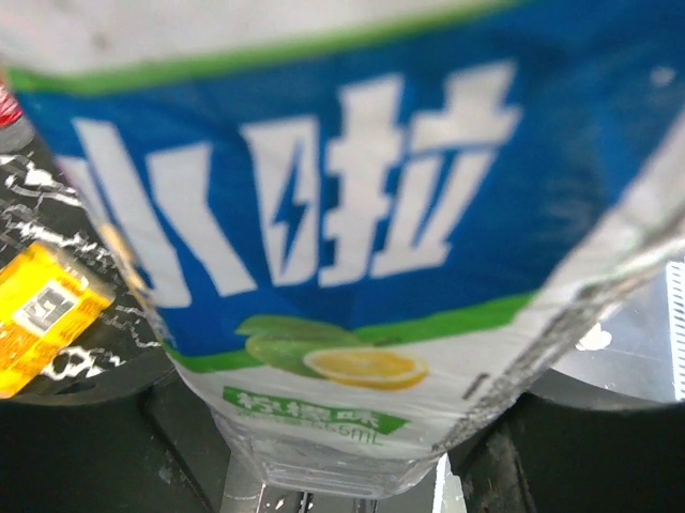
Query: Work out how far the orange-yellow juice bottle at (43, 315) is from the surface at (548, 314).
Result: approx. 12.6 in
Query: What's the camera's distance to the surface at (447, 368)?
Result: approx. 2.6 in
Query: Quick sanity check: the orange-yellow juice bottle at (43, 315) more than 5.1 in out from the camera? Yes or no?
Result: yes
Query: Given the surface at (94, 328) and the surface at (569, 432), return the one farther from the camera.
Result: the surface at (94, 328)
